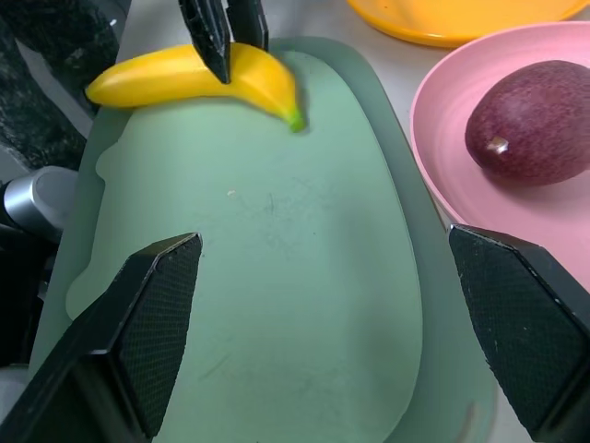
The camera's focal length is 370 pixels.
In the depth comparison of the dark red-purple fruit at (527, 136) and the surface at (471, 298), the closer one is the surface at (471, 298).
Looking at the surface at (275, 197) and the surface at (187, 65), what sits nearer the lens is the surface at (275, 197).
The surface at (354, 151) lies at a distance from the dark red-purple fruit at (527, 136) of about 9.4 cm.
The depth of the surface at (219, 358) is 17.5 cm.
